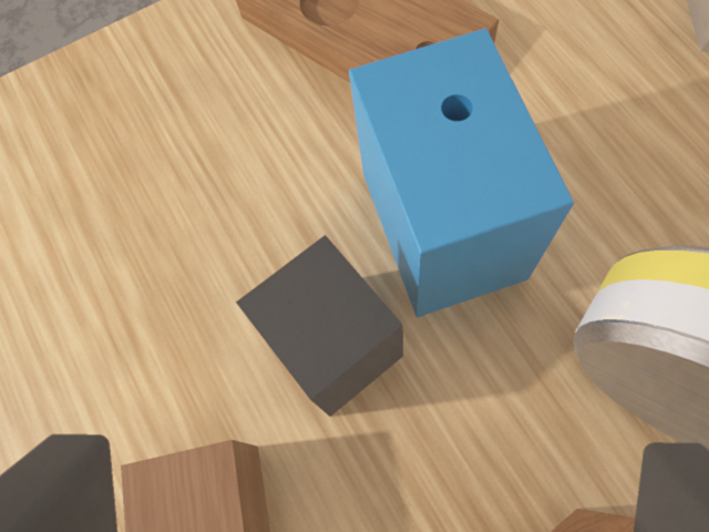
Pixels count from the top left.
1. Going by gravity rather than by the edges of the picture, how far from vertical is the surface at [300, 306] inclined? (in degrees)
90
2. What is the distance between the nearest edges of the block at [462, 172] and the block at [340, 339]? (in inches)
0.5
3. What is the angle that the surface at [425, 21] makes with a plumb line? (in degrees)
90
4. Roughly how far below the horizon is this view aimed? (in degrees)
69
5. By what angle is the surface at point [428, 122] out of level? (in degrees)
0
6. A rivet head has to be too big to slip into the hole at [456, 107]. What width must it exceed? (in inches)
0.4
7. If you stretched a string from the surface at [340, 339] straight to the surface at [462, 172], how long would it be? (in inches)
2.5
